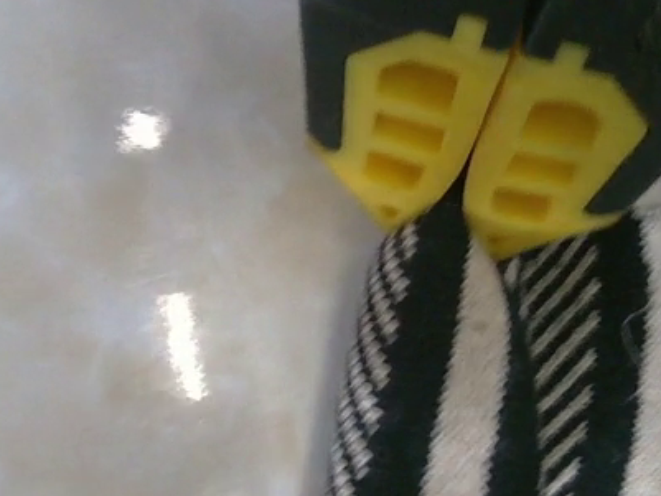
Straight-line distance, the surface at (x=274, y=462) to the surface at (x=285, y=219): 5 centimeters.
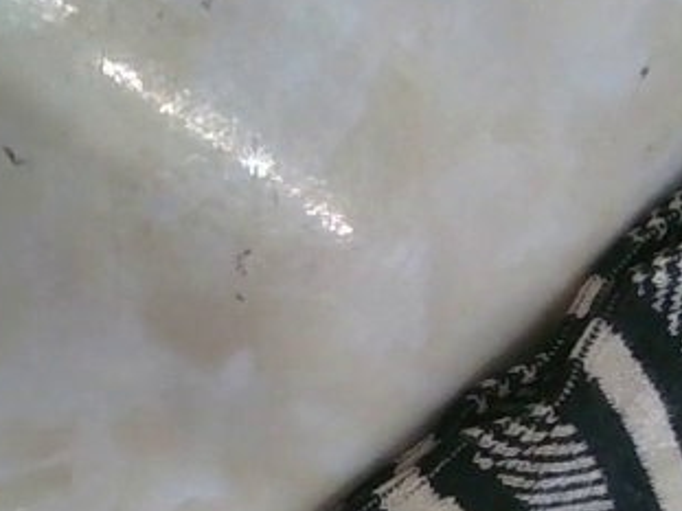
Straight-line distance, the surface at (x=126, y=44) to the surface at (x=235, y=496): 8 centimeters.
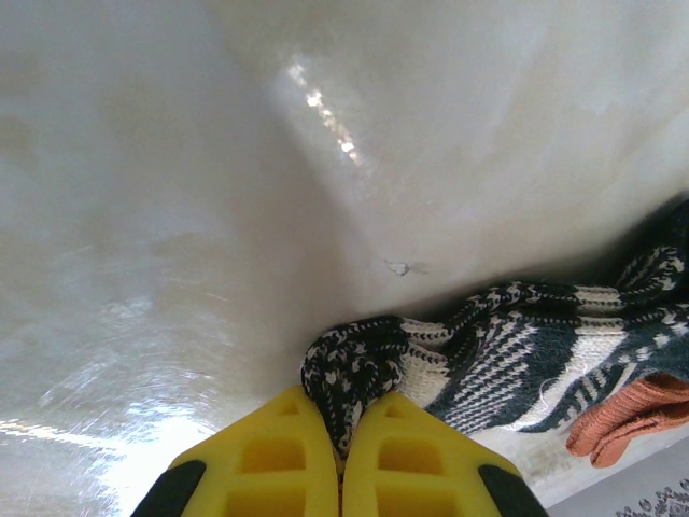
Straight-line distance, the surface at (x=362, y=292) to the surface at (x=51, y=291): 5 centimeters.
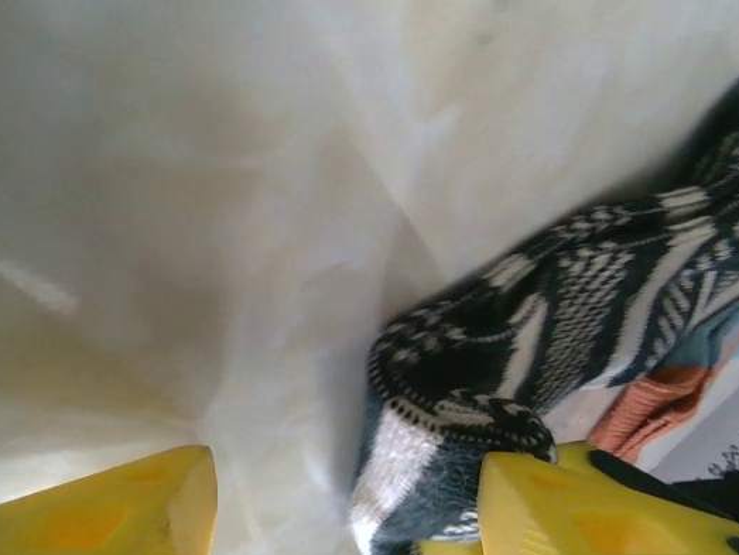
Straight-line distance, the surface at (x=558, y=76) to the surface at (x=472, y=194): 2 centimeters.
